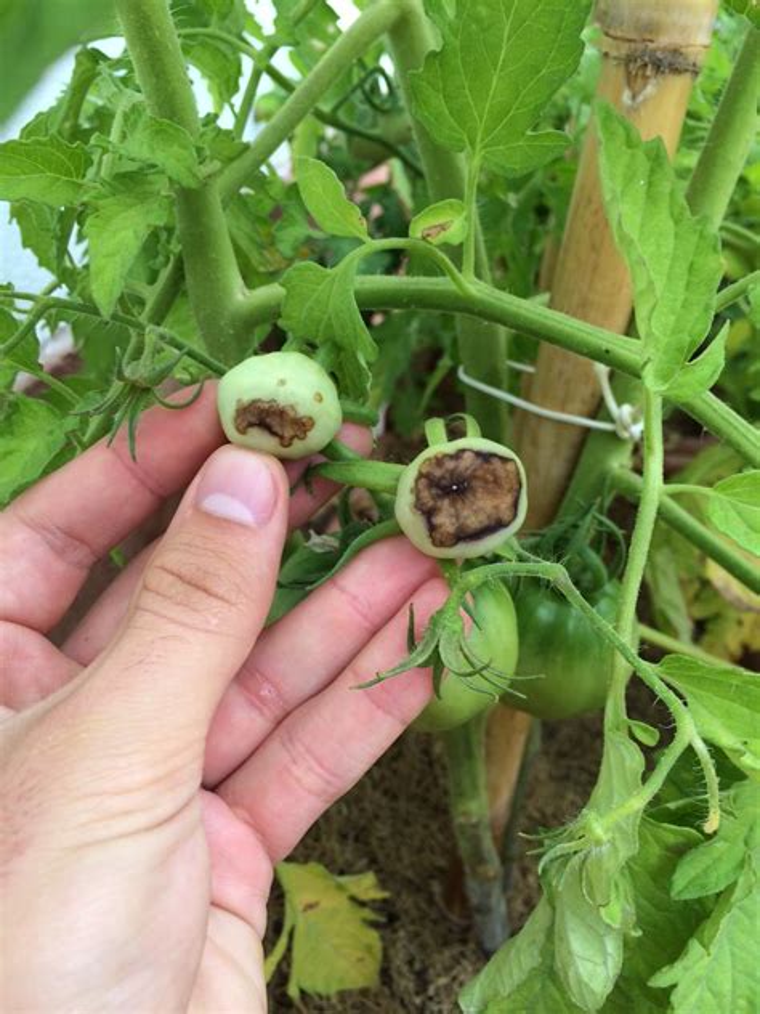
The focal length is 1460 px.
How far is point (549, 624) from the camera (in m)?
0.410
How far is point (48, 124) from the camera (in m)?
0.365
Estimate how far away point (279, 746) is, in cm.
39.3
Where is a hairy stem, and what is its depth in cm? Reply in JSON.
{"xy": [637, 551], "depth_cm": 32.8}
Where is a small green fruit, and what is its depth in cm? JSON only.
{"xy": [462, 498], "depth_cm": 32.5}
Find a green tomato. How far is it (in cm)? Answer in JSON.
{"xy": [485, 647], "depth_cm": 35.9}
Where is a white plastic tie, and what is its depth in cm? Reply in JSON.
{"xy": [618, 411], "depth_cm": 40.7}
